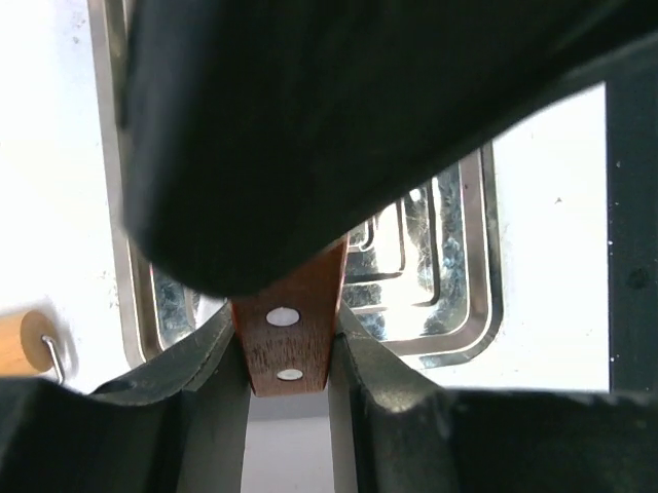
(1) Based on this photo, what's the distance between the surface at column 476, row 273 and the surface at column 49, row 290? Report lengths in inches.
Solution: 11.6 in.
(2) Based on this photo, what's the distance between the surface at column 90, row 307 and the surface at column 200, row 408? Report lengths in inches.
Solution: 10.4 in.
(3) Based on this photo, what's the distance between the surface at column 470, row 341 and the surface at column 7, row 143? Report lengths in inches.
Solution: 13.6 in.
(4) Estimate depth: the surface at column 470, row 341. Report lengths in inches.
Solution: 12.7 in.
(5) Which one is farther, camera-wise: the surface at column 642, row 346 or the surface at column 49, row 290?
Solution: The surface at column 642, row 346.
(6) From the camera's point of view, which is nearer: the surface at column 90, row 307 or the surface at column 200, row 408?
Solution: The surface at column 200, row 408.
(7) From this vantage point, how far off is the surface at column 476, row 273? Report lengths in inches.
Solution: 12.7 in.
